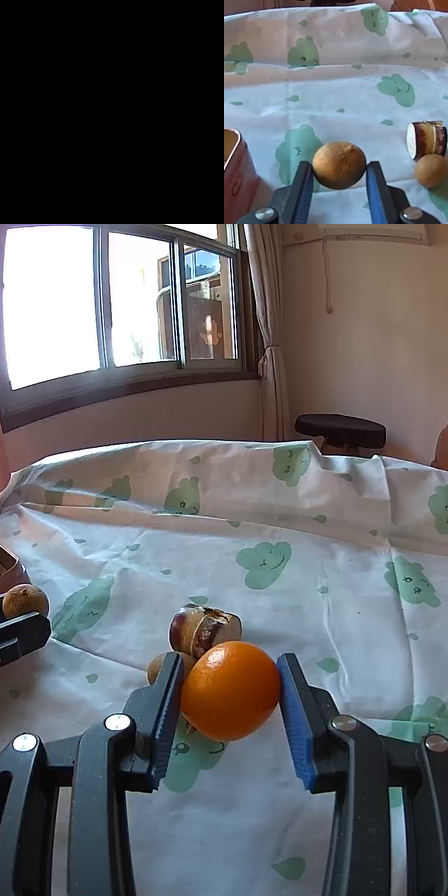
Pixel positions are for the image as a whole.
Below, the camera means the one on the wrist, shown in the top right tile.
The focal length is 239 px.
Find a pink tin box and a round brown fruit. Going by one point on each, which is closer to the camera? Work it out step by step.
Pink tin box: pixel (237, 150), depth ≈ 13.7 cm
Round brown fruit: pixel (339, 165), depth ≈ 10.9 cm
Compare the depths: 10.9 < 13.7
Closer: round brown fruit
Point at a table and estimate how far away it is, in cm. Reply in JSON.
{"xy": [346, 84], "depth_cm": 28.4}
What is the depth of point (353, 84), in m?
0.284
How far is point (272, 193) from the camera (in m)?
0.163
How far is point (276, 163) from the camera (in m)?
0.186
